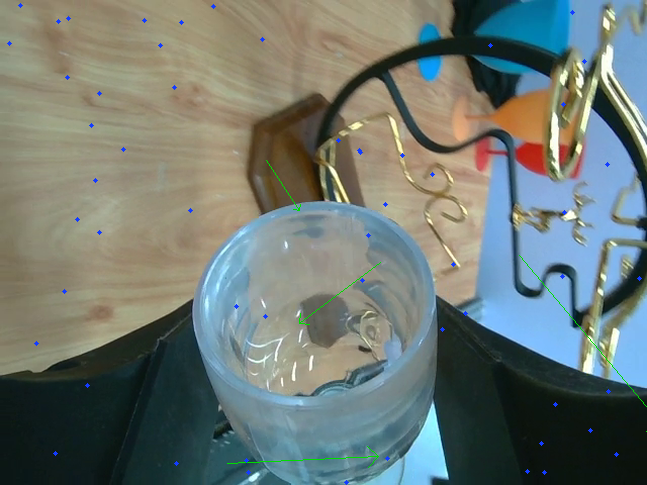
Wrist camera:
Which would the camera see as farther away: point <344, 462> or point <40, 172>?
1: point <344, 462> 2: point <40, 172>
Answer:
2
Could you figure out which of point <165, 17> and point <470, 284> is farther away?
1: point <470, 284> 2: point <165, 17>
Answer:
1
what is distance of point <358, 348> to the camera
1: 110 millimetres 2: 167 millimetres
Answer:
2
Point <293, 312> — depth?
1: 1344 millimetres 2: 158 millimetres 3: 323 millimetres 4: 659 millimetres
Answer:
2
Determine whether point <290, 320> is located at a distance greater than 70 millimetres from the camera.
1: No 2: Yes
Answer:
2
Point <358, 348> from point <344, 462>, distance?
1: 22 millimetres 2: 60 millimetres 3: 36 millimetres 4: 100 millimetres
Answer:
2
